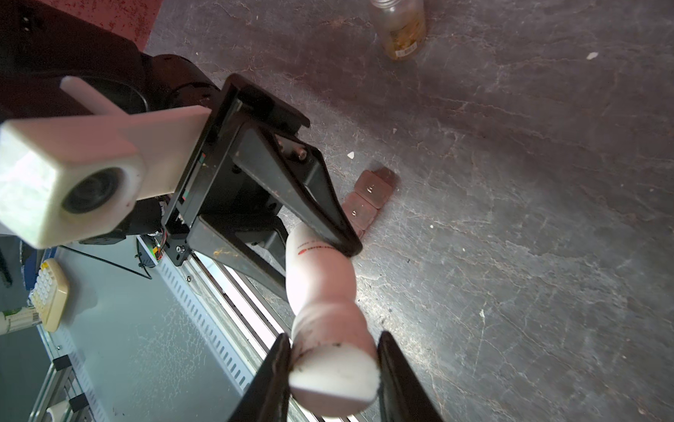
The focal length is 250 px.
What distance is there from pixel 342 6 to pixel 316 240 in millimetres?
337

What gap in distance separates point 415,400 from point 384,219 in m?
0.25

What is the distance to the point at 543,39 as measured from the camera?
0.25 metres

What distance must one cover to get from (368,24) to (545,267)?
320 mm

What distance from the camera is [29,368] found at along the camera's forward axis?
0.66 metres

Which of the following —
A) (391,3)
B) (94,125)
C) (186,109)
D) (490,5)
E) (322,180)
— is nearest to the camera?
(94,125)

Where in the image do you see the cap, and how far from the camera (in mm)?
(334,379), 82 mm

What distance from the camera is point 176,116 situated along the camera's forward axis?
11.8 cm

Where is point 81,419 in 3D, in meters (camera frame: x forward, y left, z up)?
(0.570, 0.578, -0.440)

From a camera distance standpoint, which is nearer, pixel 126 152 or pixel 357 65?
pixel 126 152

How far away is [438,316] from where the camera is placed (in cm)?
28.6

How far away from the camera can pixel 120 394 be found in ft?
1.69

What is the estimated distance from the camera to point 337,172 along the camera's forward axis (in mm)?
333

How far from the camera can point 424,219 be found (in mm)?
292

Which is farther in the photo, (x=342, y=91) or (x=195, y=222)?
(x=342, y=91)

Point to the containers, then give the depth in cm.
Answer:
(372, 196), 29.1 cm

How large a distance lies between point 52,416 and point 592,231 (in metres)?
0.99

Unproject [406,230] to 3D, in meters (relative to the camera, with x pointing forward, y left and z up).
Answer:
(0.299, -0.080, -0.021)

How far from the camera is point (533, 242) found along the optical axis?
9.95 inches
